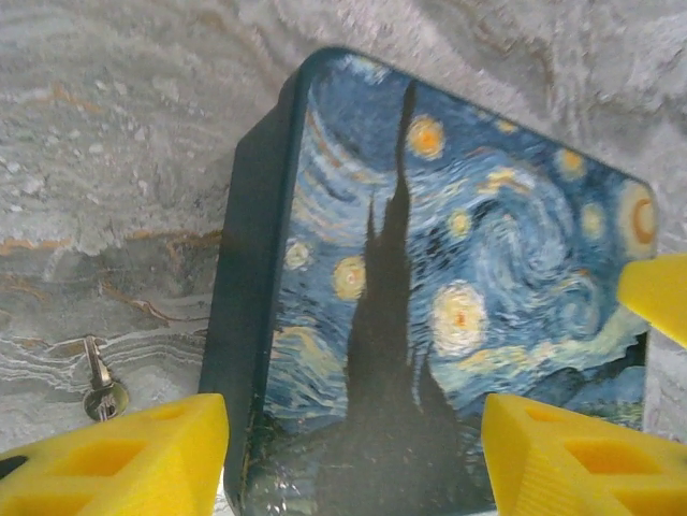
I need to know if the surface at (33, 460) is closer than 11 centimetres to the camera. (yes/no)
yes
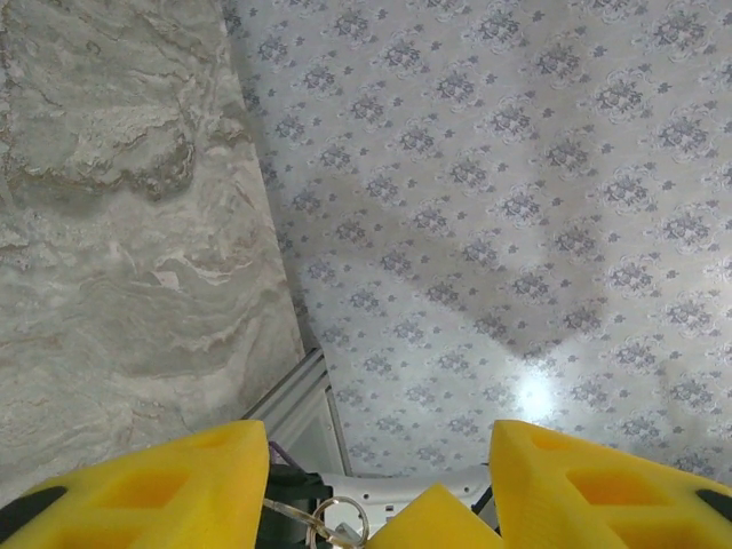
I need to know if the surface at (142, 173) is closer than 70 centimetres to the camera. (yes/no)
yes
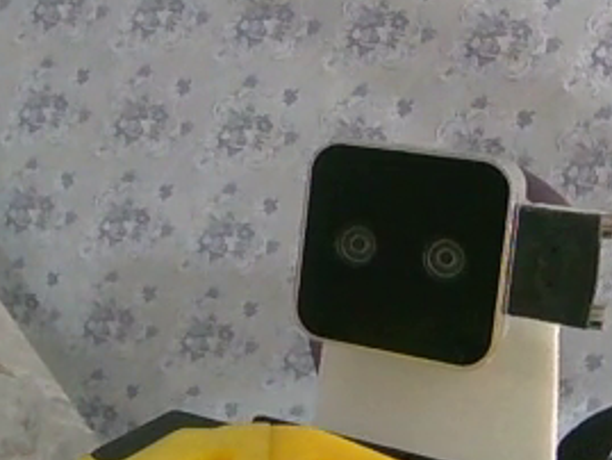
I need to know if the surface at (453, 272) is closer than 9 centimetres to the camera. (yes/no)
no
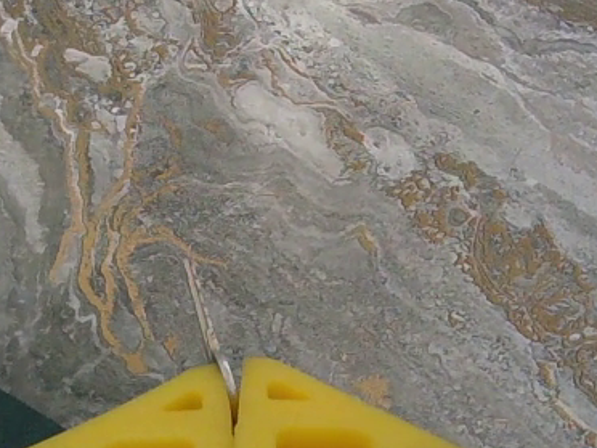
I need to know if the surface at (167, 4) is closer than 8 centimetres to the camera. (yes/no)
no
